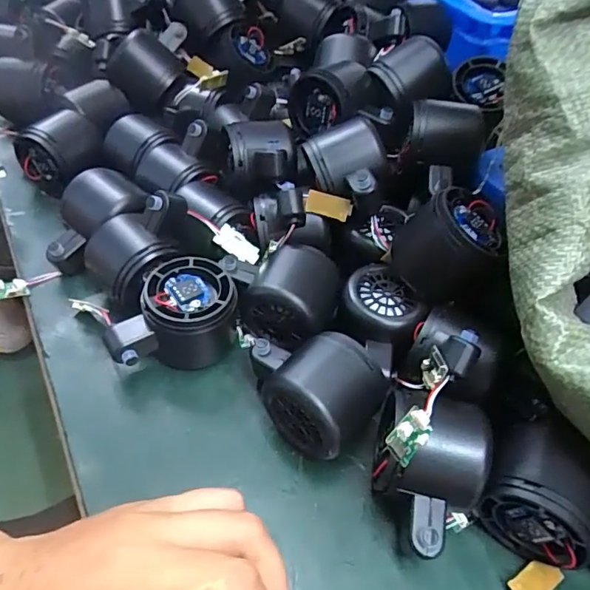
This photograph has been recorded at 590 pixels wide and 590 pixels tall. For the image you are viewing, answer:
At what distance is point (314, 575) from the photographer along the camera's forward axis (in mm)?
257

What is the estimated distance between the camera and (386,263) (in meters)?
0.343

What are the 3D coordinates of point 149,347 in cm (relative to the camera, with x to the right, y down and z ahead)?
(-9.1, 3.3, 31.6)

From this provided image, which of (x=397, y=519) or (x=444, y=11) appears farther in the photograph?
(x=444, y=11)

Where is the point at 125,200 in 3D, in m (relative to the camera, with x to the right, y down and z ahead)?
(-0.122, -0.068, 0.363)

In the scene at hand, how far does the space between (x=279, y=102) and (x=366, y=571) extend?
0.376 meters

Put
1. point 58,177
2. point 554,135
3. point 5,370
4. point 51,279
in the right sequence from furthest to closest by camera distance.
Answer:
point 5,370 > point 58,177 > point 51,279 > point 554,135

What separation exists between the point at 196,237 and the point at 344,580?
227mm

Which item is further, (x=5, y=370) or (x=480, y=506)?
(x=5, y=370)

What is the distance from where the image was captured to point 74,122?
0.428 meters

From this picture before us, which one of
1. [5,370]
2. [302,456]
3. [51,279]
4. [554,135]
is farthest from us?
[5,370]

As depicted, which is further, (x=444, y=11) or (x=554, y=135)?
(x=444, y=11)

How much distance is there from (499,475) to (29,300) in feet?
1.073

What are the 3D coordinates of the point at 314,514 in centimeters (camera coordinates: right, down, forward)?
(1.1, 12.1, 27.9)

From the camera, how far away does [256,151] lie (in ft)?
1.234

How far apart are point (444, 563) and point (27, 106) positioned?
526 millimetres

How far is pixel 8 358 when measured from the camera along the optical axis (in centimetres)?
118.4

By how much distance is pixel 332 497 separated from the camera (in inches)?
11.27

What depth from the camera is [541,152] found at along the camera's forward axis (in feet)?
0.812

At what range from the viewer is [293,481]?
0.953 ft

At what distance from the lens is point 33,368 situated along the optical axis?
1161mm

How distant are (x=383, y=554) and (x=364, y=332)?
0.126m

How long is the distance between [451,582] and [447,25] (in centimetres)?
46.8
